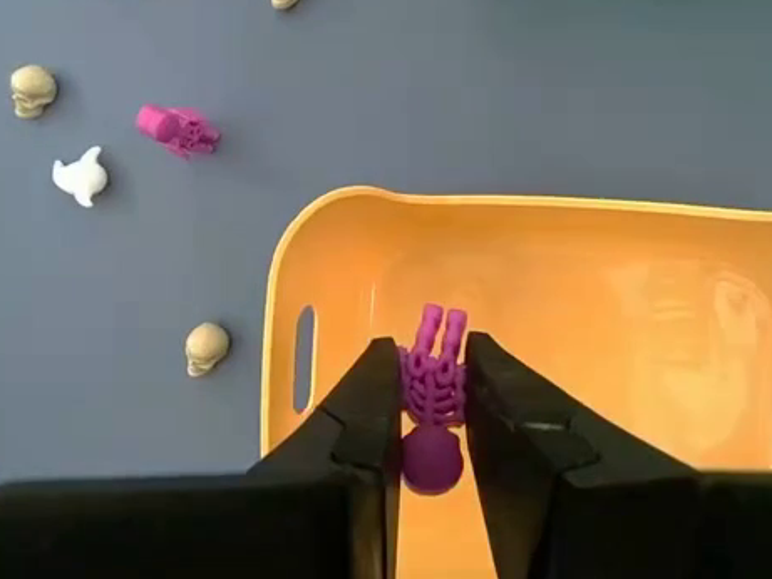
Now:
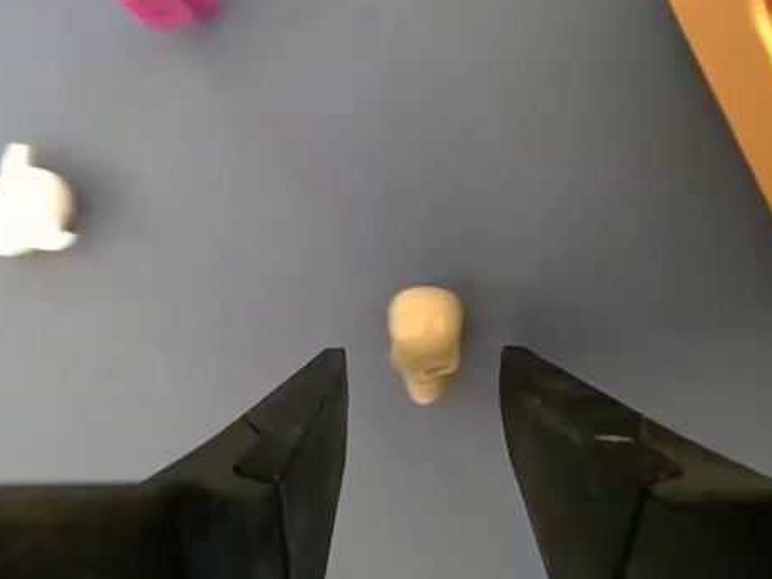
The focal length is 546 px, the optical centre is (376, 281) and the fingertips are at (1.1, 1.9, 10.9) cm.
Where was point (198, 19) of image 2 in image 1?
[201, 153]
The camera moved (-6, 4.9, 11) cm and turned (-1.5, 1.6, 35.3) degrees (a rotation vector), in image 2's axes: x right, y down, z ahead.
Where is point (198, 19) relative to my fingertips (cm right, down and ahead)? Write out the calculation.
Match in image 1: (201, 153)
Lens distortion: small
Corrected for the turn = (201, 153) rotated by (1.5, -1.6, -35.3) degrees = (137, 269)
Shift in y = 269 - 19 = 250 px
Pixels from centre = 269 - 281 = -12 px
Depth = (focal length * move down - pixels from centre * move ahead) / shift = (546 * 4.9 - (-12) * 11) / 250 = (2675.4 - (-132)) / 250 = 2807.4 / 250 = 11.2 cm
Right of the camera = (x - centre x) * depth / focal length = (198 - 376) * 11.2 / 546 = -3.7 cm
Down from the camera = (y - centre y) * depth / focal length = (19 - 281) * 11.2 / 546 = -5.4 cm
From the fingertips = (right, down, depth) - fingertips = (-3.7, -5.4, 11.2) - (1.1, 1.9, 10.9) = (-4.8, -7.3, 0.3) cm
Would closing now pinch that exact spot? no
